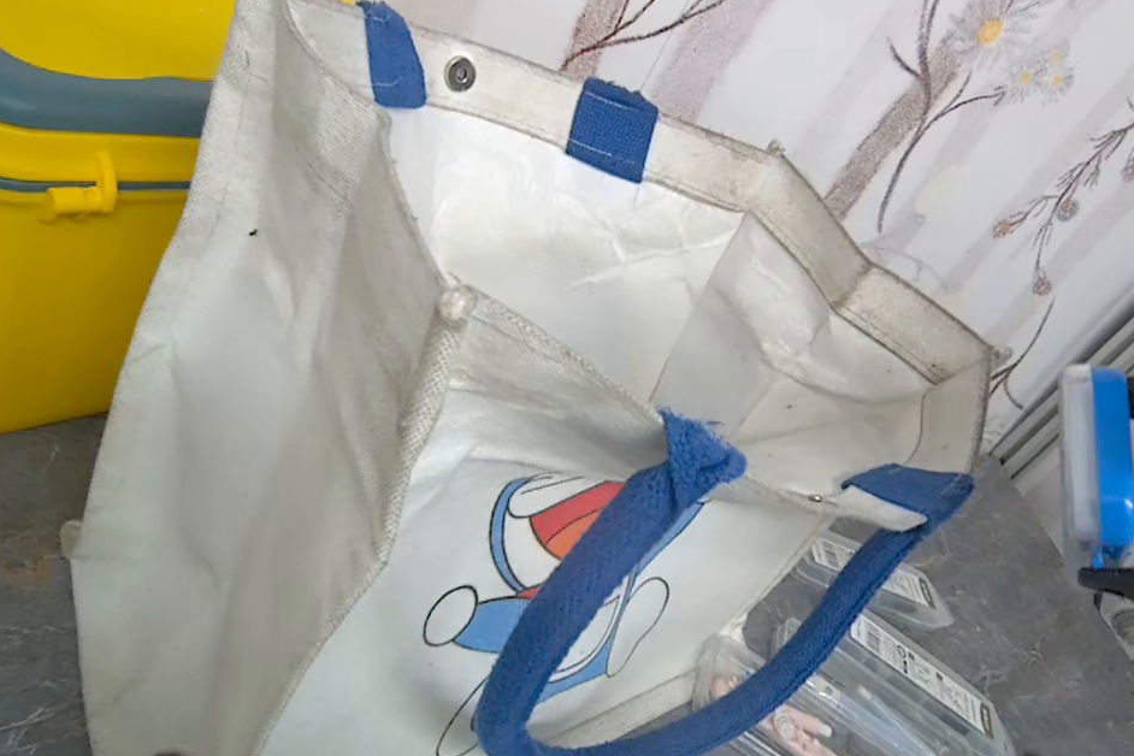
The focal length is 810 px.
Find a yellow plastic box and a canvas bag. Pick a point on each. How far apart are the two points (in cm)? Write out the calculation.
Yellow plastic box: at (27, 55), depth ≈ 26.0 cm
Canvas bag: at (525, 371), depth ≈ 16.8 cm
Gap across the image ≈ 19.3 cm
Depth gap = 26.0 - 16.8 = 9.2 cm
Straight-line distance = sqrt(gap across the image^2 + depth gap^2) = sqrt(19.3^2 + 9.2^2) = 21.4 cm
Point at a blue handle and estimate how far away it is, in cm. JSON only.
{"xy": [669, 486], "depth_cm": 19.3}
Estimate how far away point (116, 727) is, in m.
0.271
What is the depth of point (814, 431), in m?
0.380
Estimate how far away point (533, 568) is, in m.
0.252
